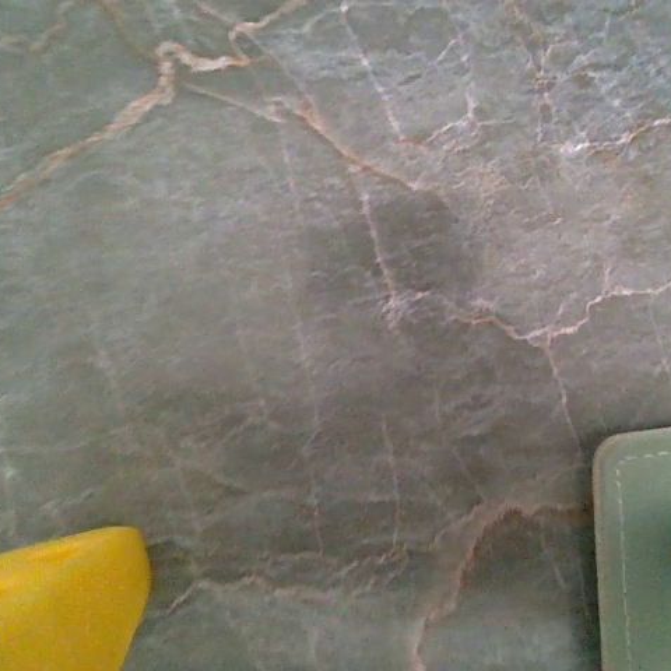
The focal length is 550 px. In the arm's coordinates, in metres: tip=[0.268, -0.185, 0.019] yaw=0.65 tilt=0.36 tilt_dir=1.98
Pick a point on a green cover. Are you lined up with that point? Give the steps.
Green cover: pixel (667, 489)
Spot straight below the gripper: (412, 525)
Offset right in the image ≈ 0.046 m
Offset up in the image ≈ 0.005 m
Image right, in the arm's axes = (cos(yaw), sin(yaw)) = (cos(0.65), sin(0.65)) = (0.796, 0.605)
Image up, in the arm's axes = (-sin(yaw), cos(yaw)) = (-0.605, 0.796)
Move = offset right × image right + offset up × image up = 0.046 × (0.796, 0.605) + 0.005 × (-0.605, 0.796) = (0.034, 0.032) m
Goal = tip + move = (0.268, -0.185) + (0.034, 0.032) = (0.302, -0.153) m
Length of the move = √(0.034² + 0.032²) = 0.047 m
Lined up (within 0.02 m)? 0.047 ≥ 0.02, so no
